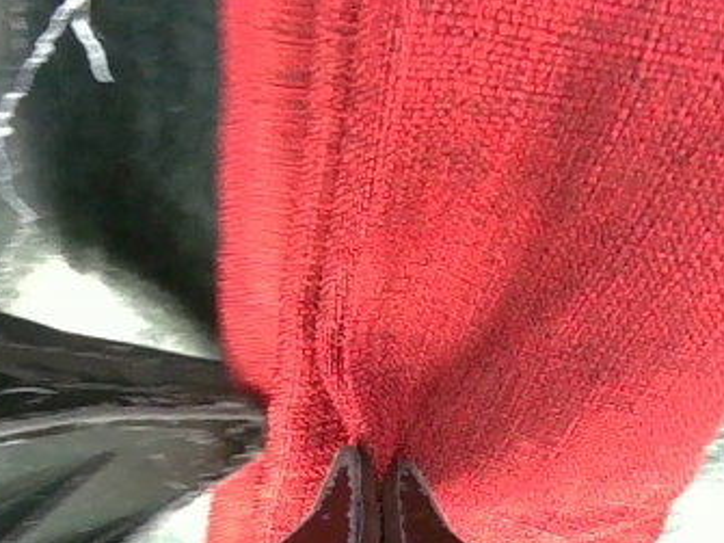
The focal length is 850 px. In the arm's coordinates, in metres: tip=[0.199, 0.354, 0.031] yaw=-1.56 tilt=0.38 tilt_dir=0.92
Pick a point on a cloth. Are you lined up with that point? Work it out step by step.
Cloth: pixel (567, 100)
Going straight down, the gripper lands at: (417, 401)
Offset right in the image ≈ 0.024 m
Offset up in the image ≈ 0.065 m
Image right, in the arm's axes = (cos(yaw), sin(yaw)) = (cos(-1.56), sin(-1.56)) = (0.011, -1.000)
Image up, in the arm's axes = (-sin(yaw), cos(yaw)) = (1.000, 0.011)
Move = offset right · image right + offset up · image up = 0.024 · (0.011, -1.000) + 0.065 · (1.000, 0.011) = (0.065, -0.023) m
Goal = tip + move = (0.199, 0.354) + (0.065, -0.023) = (0.264, 0.331) m
Length of the move = √(0.065² + (-0.023)²) = 0.069 m
Lined up (within 0.02 m)? 0.069 ≥ 0.02, so no
